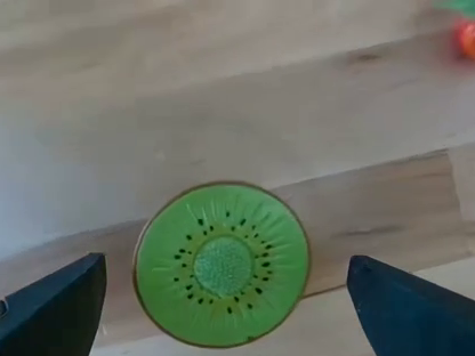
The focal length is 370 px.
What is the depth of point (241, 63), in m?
0.14
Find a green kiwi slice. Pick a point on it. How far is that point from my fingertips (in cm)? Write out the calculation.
Where the fingertips would meet: pixel (226, 273), depth ~ 11.0 cm
Green kiwi slice: pixel (220, 258), depth ~ 10.4 cm
Forward = object depth - fingertip depth = 10.4 - 11.0 = -0.6 cm
Right of the fingertips ~ -0.2 cm
Down from the fingertips ~ -0.5 cm
Straight-line distance = sqrt(forward**2 + right**2 + down**2) = sqrt((-0.6)**2 + (-0.2)**2 + (-0.5)**2) = 0.8 cm
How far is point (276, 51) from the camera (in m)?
0.14
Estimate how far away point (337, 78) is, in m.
0.14
